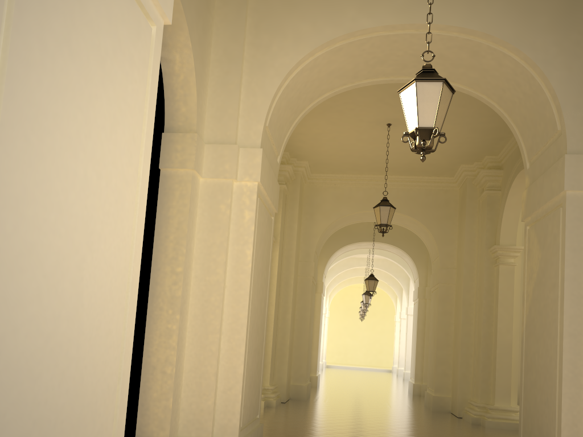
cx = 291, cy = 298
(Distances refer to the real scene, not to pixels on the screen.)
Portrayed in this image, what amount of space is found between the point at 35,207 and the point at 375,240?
57.7 feet

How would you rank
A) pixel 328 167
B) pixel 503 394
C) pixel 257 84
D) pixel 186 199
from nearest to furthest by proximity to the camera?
pixel 186 199
pixel 257 84
pixel 503 394
pixel 328 167

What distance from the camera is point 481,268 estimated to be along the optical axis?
12.5 meters

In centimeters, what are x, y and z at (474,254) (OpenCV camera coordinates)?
(480, -114, 1308)

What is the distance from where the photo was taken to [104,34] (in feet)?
7.93

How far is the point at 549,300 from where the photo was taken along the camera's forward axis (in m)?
6.03

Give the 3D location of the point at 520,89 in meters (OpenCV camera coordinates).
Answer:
(2.97, -2.71, 6.47)

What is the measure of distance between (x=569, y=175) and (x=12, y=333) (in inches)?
232

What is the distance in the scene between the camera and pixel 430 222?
1430cm

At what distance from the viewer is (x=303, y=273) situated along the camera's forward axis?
1457 cm

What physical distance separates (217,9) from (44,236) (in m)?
5.49

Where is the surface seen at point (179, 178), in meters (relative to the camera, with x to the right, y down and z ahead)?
(-1.32, -1.41, 5.87)

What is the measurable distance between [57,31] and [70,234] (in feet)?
2.74

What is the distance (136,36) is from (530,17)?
526 centimetres

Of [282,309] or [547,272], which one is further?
[282,309]

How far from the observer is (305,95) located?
711 cm

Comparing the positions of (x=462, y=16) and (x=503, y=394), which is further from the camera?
(x=503, y=394)

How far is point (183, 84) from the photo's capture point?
5825 mm

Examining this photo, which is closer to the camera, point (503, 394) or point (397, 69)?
point (397, 69)

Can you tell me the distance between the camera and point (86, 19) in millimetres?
2256

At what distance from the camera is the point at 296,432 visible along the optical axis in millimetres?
9143

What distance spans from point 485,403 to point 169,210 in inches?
367

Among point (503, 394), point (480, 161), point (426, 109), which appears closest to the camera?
point (426, 109)
